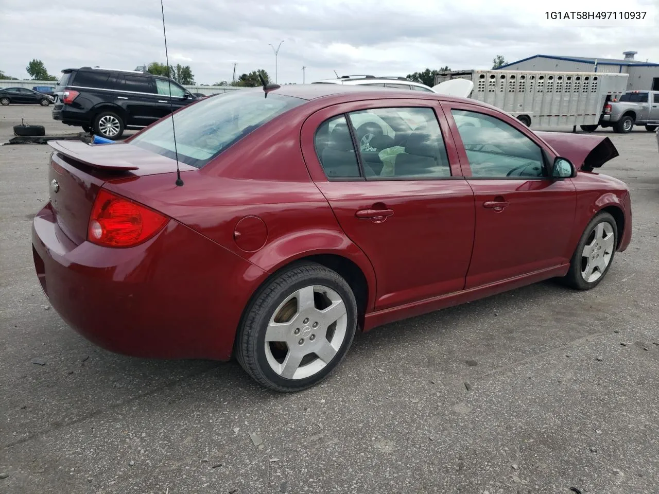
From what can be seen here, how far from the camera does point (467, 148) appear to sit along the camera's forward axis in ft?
10.9

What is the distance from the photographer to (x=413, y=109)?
125 inches

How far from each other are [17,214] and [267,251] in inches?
197

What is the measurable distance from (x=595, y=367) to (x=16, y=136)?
15113 mm

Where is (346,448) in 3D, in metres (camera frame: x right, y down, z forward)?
(0.08, 0.89, 2.36)

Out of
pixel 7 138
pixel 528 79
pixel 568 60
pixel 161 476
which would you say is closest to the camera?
pixel 161 476

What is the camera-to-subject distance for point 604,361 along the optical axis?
3.19 m

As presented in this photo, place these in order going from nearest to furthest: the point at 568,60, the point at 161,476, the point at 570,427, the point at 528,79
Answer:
the point at 161,476 → the point at 570,427 → the point at 528,79 → the point at 568,60

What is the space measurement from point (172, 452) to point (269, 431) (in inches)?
17.1

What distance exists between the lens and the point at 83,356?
307 cm

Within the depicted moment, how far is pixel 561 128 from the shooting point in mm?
25547

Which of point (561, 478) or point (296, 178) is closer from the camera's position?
point (561, 478)

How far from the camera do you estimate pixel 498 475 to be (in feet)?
7.29

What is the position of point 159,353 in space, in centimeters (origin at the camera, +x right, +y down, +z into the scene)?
(-77, 48, 242)

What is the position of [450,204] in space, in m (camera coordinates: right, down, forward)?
(0.71, -0.25, 3.13)

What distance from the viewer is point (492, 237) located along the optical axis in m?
3.41

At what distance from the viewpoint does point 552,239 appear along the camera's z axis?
3.83 metres

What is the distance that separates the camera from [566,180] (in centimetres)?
385

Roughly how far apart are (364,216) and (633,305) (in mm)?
2551

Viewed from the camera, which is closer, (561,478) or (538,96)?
(561,478)

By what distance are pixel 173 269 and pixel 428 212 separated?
4.81ft

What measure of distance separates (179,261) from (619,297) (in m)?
3.55
